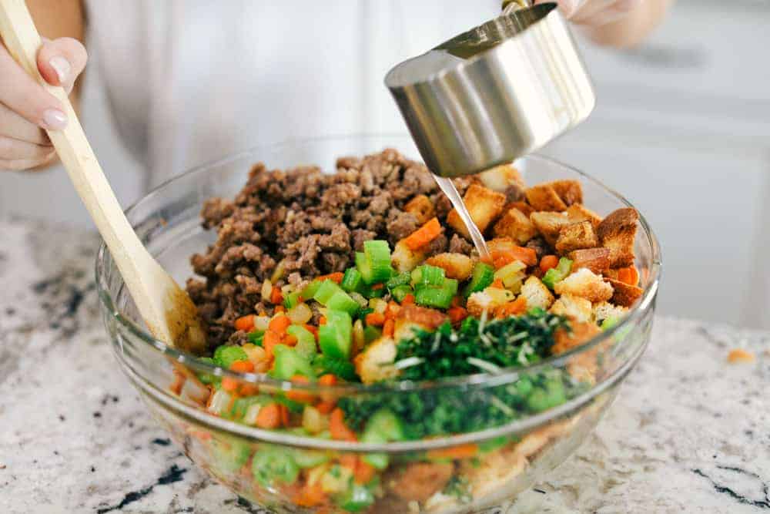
1. Whats the length of the bowl rim at (376, 387)
23.3 cm.
2. Find which of the bowl rim at (376, 387) and the toasted crouton at (619, 236) lies farther from the camera.
The toasted crouton.
3. Measure the width of the toasted crouton at (619, 236) from the image.
1.9 cm.
4. I'm about to grab the diced vegetable at (336, 334). How wide is it?
1.5 cm.
5. What's the z-distance of the diced vegetable at (336, 334) from the camera?
53.7 cm.
